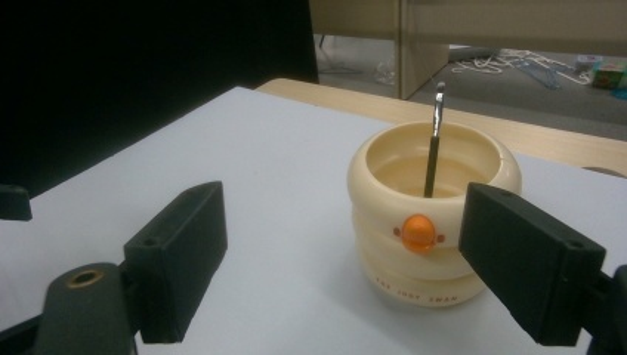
> Is the separation between pixel (102, 182) and the camera under 0.2 m?
no
> Quick one: pixel (198, 129) or pixel (295, 266), which is farther out from the camera?
pixel (198, 129)
> What's the 3D distance pixel (102, 182) to pixel (478, 207), in meters?
0.462
> Depth estimate for pixel (550, 102), please. Use meters.
1.705
> Estimate depth: pixel (478, 207). Use meters.
0.091
> i need the depth for pixel (537, 309)
Use meters.
0.070
